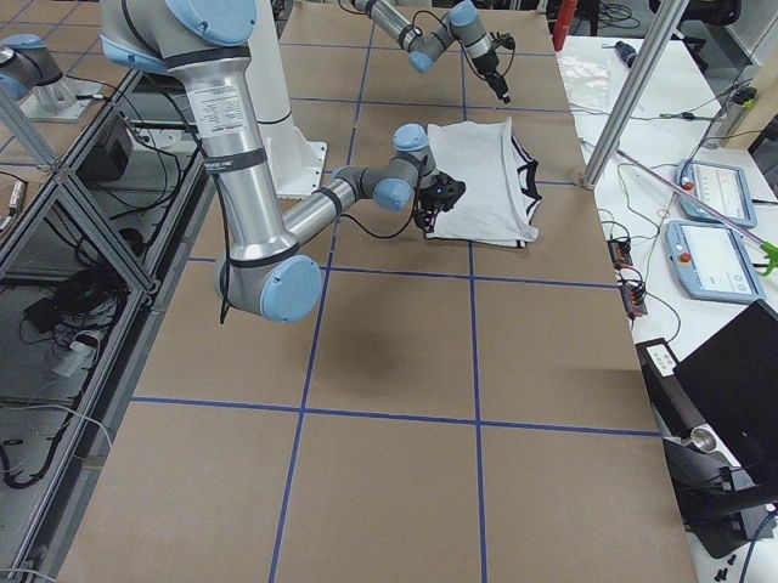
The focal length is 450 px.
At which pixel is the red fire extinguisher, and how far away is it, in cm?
(564, 17), 202.3 cm
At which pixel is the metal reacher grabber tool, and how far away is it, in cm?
(768, 250), 133.9 cm
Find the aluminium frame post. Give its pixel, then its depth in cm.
(646, 73), 111.7 cm
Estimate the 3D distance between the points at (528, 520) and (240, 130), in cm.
88.3
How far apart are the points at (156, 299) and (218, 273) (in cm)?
163.2
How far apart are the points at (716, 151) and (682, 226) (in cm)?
51.2
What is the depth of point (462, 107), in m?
1.699
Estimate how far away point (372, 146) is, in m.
1.563
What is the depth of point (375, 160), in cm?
151.1
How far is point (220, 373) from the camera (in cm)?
107.1
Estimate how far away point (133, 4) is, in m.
0.587
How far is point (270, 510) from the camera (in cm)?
90.5
